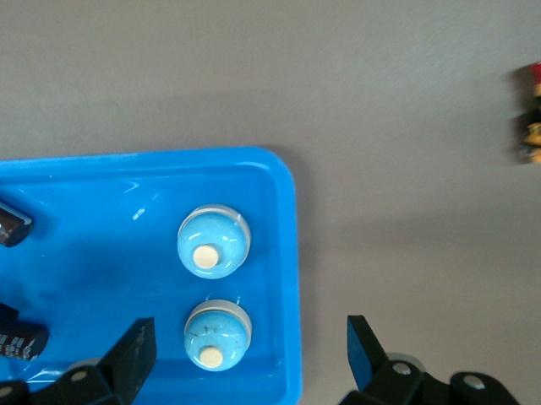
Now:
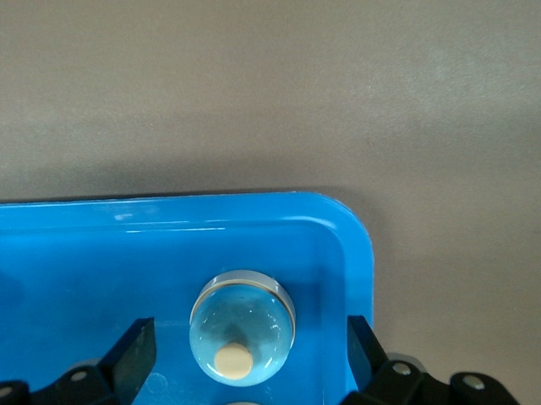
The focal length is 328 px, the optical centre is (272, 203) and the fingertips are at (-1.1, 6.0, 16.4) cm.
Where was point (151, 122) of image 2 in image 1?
[147, 102]
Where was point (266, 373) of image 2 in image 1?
[228, 269]
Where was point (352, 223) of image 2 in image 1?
[280, 166]
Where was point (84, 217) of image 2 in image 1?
[106, 165]
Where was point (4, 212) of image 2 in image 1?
[46, 163]
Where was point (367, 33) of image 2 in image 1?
[292, 40]
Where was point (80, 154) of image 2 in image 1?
[98, 124]
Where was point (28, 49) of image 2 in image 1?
[58, 48]
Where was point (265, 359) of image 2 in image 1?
[227, 260]
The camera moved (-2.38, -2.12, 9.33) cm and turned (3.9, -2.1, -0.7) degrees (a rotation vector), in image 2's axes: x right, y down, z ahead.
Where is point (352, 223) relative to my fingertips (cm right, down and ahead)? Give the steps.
Same point in image 1: (280, 166)
Lens distortion: small
Corrected for the turn = (280, 166) rotated by (-3.9, 2.1, 0.7) degrees = (292, 189)
Parallax in x = 292 - 352 = -60 px
Pixels from centre = 292 - 272 = 20 px
Depth = (focal length × move right - pixels from centre × move ahead) / parallax = (328 × (-2.38) - 20 × 9.33) / (-60) = (-780.64 - 186.6) / (-60) = -967.24 / (-60) = 16.1 cm
Right of the camera = (x - centre x) × depth / focal length = (352 - 272) × 16.1 / 328 = 3.9 cm
Down from the camera = (y - centre y) × depth / focal length = (223 - 203) × 16.1 / 328 = 1.0 cm
From the fingertips = (right, down, depth) - fingertips = (3.9, 1.0, 16.1) - (-1.1, 6.0, 16.4) = (5.0, -5.0, -0.3) cm
Between the fingers? no
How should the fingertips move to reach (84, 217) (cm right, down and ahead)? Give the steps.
Same point in image 1: (106, 165)
Lens distortion: small
Corrected for the turn = (106, 165) rotated by (-3.9, 2.1, 0.7) degrees = (122, 186)
Parallax in x = 122 - 84 = 38 px
Pixels from centre = 122 - 272 = -150 px
Depth = (focal length × move right - pixels from centre × move ahead) / parallax = (328 × (-2.38) - (-150) × 9.33) / 38 = (-780.64 - (-1399.5)) / 38 = 618.86 / 38 = 16.3 cm
Right of the camera = (x - centre x) × depth / focal length = (84 - 272) × 16.3 / 328 = -9.3 cm
Down from the camera = (y - centre y) × depth / focal length = (217 - 203) × 16.3 / 328 = 0.7 cm
From the fingertips = (right, down, depth) - fingertips = (-9.3, 0.7, 16.3) - (-1.1, 6.0, 16.4) = (-8.2, -5.3, -0.1) cm
Between the fingers? no
